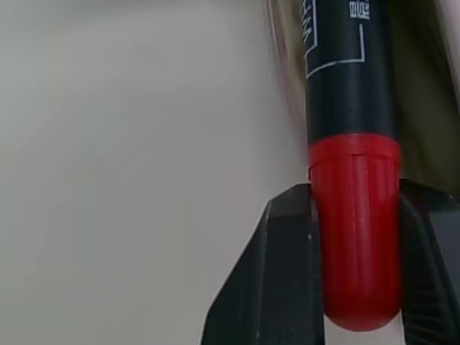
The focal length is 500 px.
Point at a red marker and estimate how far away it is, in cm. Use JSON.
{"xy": [338, 15], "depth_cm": 10.0}
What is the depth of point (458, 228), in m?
0.077
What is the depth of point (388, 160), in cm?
9.4
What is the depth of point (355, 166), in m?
0.090
